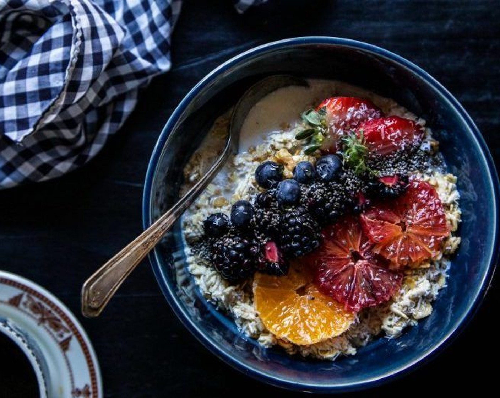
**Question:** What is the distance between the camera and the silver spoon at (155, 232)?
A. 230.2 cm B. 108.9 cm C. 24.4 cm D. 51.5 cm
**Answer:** D. 51.5 cm

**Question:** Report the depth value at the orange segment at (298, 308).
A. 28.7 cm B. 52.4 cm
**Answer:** B. 52.4 cm

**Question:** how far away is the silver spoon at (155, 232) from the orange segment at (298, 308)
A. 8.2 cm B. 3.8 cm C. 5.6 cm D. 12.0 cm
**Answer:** A. 8.2 cm

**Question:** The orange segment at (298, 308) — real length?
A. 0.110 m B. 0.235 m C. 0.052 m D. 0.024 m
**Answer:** C. 0.052 m

